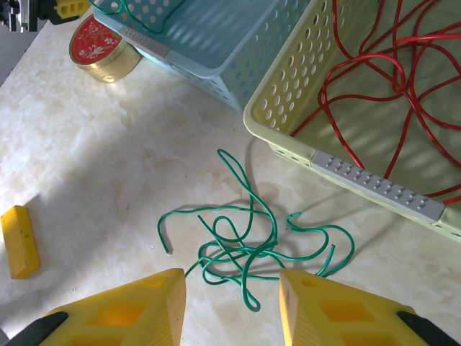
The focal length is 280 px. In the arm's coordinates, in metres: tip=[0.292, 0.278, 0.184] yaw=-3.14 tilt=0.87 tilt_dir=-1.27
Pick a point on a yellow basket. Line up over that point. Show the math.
Yellow basket: pixel (284, 99)
Spot straight below the gripper: (297, 284)
Offset right in the image ≈ 0.008 m, ignoring height (the point only appears left of the landing spot because of the viewpoint)
Offset up in the image ≈ 0.155 m
Image right, in the arm's axes = (cos(yaw), sin(yaw)) = (cos(-3.14), sin(-3.14)) = (-1.000, -0.002)
Image up, in the arm's axes = (-sin(yaw), cos(yaw)) = (0.002, -1.000)
Move = offset right × image right + offset up × image up = 0.008 × (-1.000, -0.002) + 0.155 × (0.002, -1.000) = (-0.008, -0.155) m
Target = tip + move = (0.292, 0.278) + (-0.008, -0.155) = (0.284, 0.123) m
Length of the move = √((-0.008)² + (-0.155)²) = 0.155 m
Lined up to begin with (within 0.02 m)? 0.155 ≥ 0.02, so no
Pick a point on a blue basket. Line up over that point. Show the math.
Blue basket: pixel (221, 45)
Spot straight below the gripper: (297, 284)
Offset right in the image ≈ -0.068 m
Offset up in the image ≈ 0.282 m
Image right, in the arm's axes = (cos(yaw), sin(yaw)) = (cos(-3.14), sin(-3.14)) = (-1.000, -0.002)
Image up, in the arm's axes = (-sin(yaw), cos(yaw)) = (0.002, -1.000)
Move = offset right × image right + offset up × image up = -0.068 × (-1.000, -0.002) + 0.282 × (0.002, -1.000) = (0.069, -0.282) m
Target = tip + move = (0.292, 0.278) + (0.069, -0.282) = (0.361, -0.004) m
Length of the move = √(0.069² + (-0.282)²) = 0.290 m
Lined up to begin with (within 0.02 m)? 0.290 ≥ 0.02, so no
